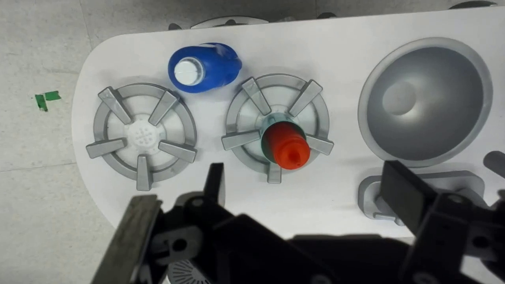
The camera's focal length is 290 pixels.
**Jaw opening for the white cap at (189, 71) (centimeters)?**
2.5 centimeters

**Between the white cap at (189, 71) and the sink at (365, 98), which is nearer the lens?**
The white cap

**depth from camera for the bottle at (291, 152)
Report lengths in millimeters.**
265 millimeters

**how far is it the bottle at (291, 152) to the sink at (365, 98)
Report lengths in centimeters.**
16.1 centimeters

